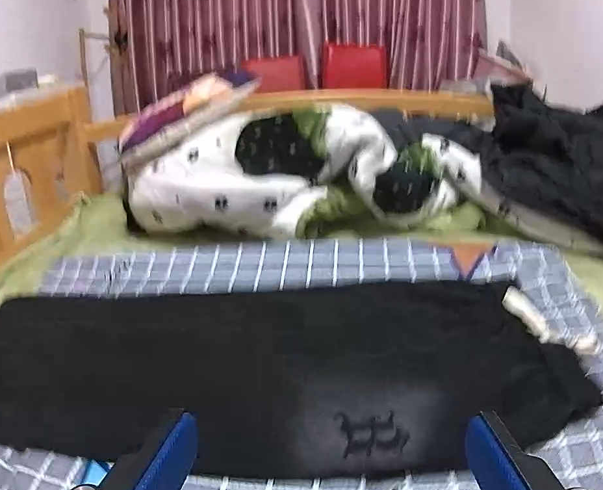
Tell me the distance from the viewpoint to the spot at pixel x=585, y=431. 0.312 m
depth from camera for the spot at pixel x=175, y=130 0.819 m
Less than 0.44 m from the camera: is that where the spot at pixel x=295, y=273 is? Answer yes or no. no
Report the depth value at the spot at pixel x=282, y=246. 0.718 m
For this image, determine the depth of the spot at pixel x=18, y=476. 0.305 m
